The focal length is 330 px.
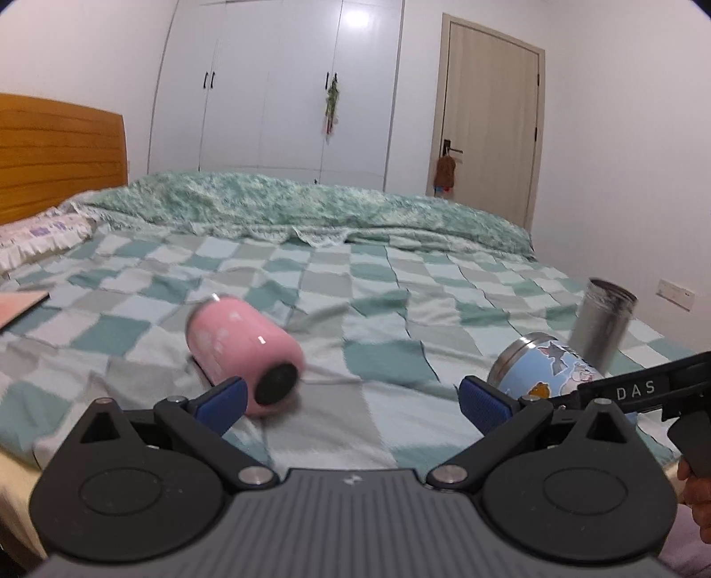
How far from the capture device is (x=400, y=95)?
6.323ft

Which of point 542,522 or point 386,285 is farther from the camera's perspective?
point 386,285

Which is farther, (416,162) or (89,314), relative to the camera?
(416,162)

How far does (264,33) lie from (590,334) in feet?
8.081

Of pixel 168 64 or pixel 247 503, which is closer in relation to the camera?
pixel 247 503

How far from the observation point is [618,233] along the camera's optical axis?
145.4 cm

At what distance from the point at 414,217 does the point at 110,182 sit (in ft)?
5.268

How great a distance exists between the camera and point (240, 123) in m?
1.899

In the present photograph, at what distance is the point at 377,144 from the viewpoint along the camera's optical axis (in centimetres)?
203.3

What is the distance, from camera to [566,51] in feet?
5.243

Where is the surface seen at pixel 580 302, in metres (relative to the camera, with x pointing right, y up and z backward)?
(0.526, -0.015, -0.650)

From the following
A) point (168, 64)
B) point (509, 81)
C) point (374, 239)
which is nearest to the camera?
point (374, 239)

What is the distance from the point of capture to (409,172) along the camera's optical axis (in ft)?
6.934

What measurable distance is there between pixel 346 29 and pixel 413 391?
2370 millimetres

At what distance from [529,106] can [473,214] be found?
1.659 metres

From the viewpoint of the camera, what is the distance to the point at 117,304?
16.75 inches

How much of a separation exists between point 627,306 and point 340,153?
2049mm

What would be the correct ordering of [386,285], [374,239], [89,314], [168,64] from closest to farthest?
[89,314] → [386,285] → [374,239] → [168,64]

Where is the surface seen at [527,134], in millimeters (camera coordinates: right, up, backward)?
(1307, 1223, -2064)

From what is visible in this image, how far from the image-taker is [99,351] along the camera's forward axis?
30.3 cm

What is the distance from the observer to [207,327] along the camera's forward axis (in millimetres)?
274

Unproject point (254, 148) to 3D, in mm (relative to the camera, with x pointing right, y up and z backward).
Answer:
(-664, 970, -1969)

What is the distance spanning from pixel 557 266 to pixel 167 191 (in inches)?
91.83
